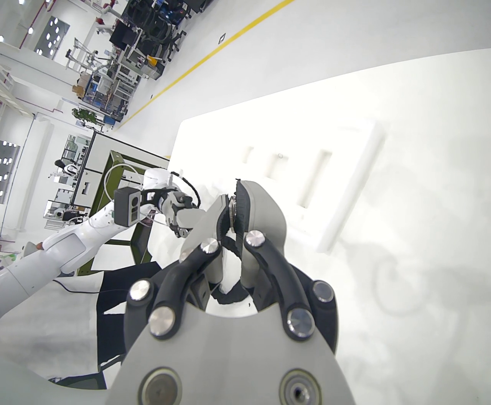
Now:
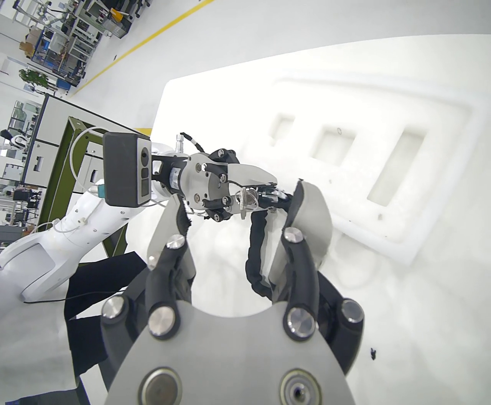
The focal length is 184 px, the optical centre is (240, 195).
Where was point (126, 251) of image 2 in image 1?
[150, 260]
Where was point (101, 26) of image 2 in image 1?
[140, 70]
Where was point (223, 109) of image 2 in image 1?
[216, 142]
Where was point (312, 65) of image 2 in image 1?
[272, 106]
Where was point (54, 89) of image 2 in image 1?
[101, 124]
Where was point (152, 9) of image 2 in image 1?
[181, 53]
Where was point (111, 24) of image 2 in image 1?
[147, 68]
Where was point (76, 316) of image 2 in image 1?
[105, 313]
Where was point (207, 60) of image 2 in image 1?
[225, 94]
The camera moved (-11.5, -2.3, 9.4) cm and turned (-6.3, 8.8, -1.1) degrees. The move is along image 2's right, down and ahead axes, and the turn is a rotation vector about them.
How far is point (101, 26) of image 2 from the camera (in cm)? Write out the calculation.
Same point in image 1: (140, 70)
Lens distortion: too large to triangulate
Depth ≈ 330.1 cm
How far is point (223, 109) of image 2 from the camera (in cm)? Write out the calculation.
Same point in image 1: (216, 142)
Lens distortion: small
With the camera's turn undone = (216, 142) rotated by (6.3, -8.8, 1.1) degrees = (186, 116)
Parallax in x = 186 - 223 = -37 px
Pixels from centre = 186 - 240 = -54 px
Depth = (focal length · move right - pixels from centre · move ahead) / parallax = (184 · (-11.5) - (-54) · 9.4) / (-37) = (-2116 - (-507.6)) / (-37) = -1608.4 / (-37) = 43.5 cm
